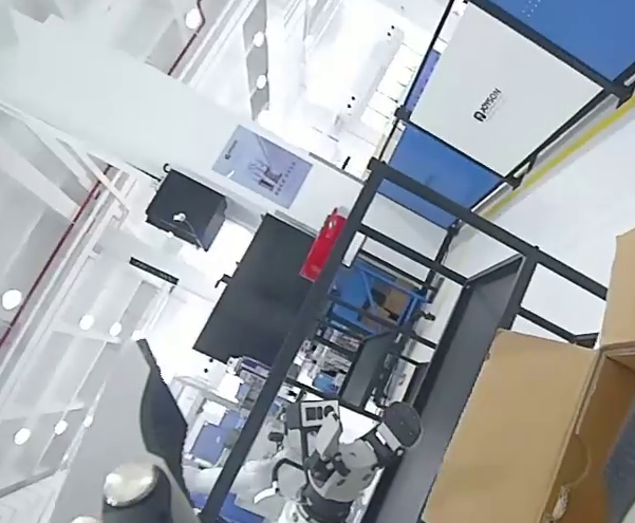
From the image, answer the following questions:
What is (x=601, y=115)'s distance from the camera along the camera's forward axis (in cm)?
297.2

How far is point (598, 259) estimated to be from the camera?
7.071ft

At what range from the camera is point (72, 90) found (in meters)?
4.192

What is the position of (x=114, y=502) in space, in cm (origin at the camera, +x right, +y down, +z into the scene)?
(-2.9, 3.5, 7.9)

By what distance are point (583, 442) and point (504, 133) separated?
11.210 feet

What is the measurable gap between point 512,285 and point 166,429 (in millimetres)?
931

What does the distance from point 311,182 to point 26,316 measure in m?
2.733

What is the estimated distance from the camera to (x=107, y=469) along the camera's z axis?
9.0 cm

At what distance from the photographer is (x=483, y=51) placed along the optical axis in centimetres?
298.1

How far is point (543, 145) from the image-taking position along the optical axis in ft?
11.142

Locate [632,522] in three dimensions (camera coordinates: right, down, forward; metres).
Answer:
(0.044, 0.038, 0.064)

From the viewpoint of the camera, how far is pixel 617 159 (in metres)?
2.481

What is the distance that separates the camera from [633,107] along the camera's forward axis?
2595mm

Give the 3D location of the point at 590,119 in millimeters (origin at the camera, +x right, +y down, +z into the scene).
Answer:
(1743, -913, 3102)

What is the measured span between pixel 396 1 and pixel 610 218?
373.1cm

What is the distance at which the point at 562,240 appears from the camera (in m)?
2.666
